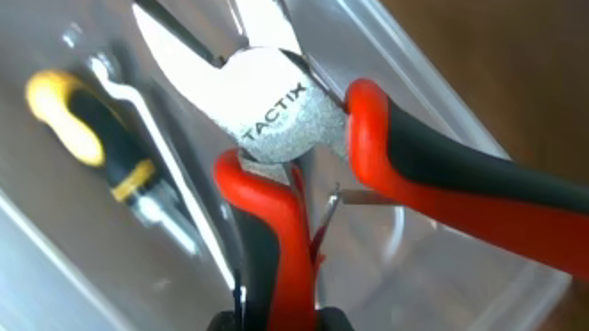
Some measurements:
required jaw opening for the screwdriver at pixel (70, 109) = 0.025 m
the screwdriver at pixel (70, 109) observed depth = 0.269 m
